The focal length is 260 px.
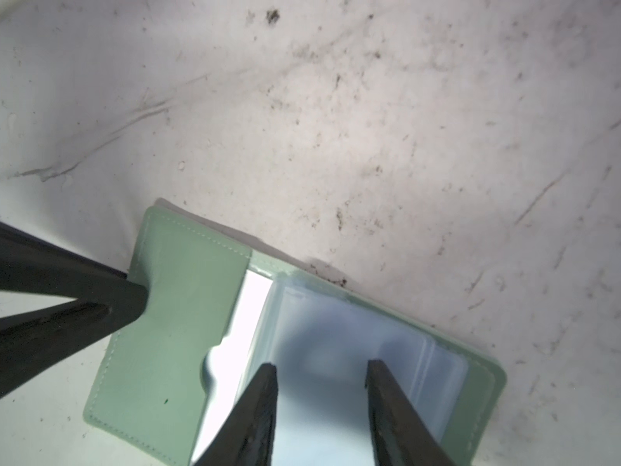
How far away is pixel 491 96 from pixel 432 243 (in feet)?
0.16

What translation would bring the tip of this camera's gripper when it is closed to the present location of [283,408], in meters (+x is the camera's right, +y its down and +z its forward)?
(-0.015, 0.020, 0.015)

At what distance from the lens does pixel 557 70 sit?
0.08m

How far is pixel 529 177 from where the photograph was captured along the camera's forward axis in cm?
8.3

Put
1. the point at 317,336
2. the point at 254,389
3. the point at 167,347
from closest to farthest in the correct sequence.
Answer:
1. the point at 254,389
2. the point at 317,336
3. the point at 167,347

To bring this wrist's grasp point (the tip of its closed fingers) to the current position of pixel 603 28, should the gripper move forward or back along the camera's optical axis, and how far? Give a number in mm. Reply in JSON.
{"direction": "back", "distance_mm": 21}

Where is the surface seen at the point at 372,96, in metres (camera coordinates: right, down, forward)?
(0.023, -0.047, 0.096)

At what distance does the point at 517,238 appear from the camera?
0.281ft

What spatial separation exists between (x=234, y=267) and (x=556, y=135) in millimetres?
126

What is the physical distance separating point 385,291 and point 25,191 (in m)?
0.20

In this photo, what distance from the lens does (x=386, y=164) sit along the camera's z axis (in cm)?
9.6

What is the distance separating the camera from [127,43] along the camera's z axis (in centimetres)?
12.7

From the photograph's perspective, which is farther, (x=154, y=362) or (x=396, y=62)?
(x=154, y=362)

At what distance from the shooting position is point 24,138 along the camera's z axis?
152mm

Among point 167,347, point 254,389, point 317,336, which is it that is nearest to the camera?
point 254,389

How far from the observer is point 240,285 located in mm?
117

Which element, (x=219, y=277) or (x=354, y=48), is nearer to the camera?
(x=354, y=48)

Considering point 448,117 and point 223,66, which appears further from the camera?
point 223,66

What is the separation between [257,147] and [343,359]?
0.09 meters

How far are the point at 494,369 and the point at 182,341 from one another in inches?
5.14

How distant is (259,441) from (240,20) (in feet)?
0.47

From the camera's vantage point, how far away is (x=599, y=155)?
7.8 centimetres

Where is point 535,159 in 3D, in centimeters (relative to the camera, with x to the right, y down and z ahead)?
(7.4, -2.2, 8.3)

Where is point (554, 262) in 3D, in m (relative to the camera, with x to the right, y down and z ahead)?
(0.080, 0.009, 0.083)

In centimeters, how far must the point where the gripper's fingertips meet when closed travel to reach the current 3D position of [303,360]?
1.3

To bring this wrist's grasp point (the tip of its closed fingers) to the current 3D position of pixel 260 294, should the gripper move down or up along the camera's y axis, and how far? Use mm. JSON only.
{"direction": "up", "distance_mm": 24}

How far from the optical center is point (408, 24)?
91 millimetres
